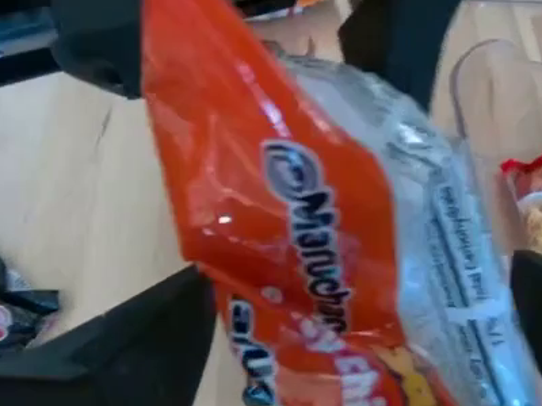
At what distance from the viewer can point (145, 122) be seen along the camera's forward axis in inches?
13.35

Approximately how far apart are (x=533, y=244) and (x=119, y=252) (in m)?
0.260

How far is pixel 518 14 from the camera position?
0.342m

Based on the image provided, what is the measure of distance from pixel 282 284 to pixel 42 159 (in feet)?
0.995

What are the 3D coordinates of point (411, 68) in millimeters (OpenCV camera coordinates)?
(35, -34, 107)

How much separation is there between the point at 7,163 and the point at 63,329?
5.32 inches

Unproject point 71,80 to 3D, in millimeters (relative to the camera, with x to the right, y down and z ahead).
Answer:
(-155, -96, 362)

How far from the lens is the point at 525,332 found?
0.304 ft

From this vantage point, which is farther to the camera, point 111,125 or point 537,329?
point 111,125

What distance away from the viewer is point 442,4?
0.326 ft

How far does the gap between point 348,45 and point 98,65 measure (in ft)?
0.242

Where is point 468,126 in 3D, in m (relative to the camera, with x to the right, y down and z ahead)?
(0.144, -0.056, 0.308)

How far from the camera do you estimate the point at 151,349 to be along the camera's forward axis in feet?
0.237

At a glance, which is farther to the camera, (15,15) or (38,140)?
(38,140)

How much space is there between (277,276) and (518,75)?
0.321 metres

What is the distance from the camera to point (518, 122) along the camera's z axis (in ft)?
0.999

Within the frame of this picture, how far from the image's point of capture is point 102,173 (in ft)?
1.066

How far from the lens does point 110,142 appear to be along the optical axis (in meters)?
0.335

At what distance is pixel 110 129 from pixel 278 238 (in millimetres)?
291

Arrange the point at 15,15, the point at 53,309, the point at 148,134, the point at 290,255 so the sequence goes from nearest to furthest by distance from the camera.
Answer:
the point at 290,255 → the point at 15,15 → the point at 53,309 → the point at 148,134

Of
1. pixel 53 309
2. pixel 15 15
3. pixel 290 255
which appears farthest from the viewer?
pixel 53 309

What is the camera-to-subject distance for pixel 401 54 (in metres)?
0.105

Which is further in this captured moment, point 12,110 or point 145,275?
point 12,110
